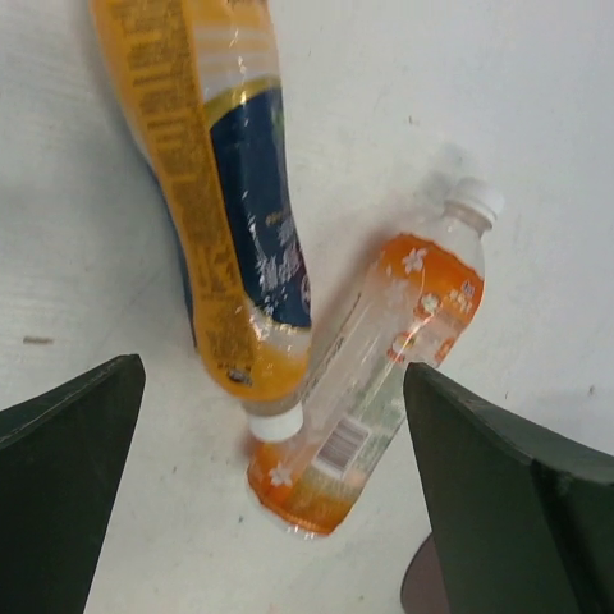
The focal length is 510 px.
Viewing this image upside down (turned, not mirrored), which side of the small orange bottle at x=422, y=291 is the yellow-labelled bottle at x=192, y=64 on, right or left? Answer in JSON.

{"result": "right"}

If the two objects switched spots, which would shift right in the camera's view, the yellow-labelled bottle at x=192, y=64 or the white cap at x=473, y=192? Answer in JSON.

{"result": "the yellow-labelled bottle"}

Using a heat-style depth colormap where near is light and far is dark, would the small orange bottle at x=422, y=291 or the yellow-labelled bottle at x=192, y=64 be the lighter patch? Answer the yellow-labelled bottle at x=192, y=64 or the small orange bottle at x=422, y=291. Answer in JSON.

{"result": "the yellow-labelled bottle"}

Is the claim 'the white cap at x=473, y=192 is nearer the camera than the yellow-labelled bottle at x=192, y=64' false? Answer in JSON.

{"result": "yes"}

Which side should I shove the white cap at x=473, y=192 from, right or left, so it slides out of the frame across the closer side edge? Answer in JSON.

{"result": "left"}

